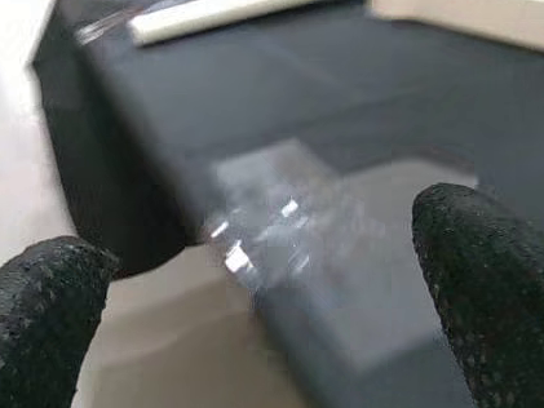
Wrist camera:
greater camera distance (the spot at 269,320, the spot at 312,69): The spot at 312,69.
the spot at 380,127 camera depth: 31.3 cm.
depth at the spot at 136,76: 41.9 cm.
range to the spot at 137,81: 40.8 cm.
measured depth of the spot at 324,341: 18.1 cm.
